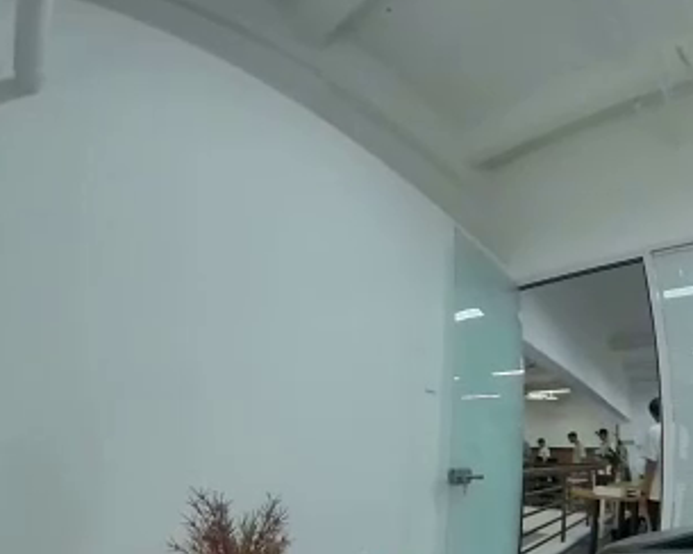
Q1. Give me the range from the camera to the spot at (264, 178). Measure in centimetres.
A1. 130.9 cm.

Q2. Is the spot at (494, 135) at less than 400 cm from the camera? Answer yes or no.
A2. Yes.

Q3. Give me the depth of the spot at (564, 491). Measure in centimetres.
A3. 261.3 cm.

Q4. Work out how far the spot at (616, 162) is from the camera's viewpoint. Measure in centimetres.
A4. 205.5 cm.

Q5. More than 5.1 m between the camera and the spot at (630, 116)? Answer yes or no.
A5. No.

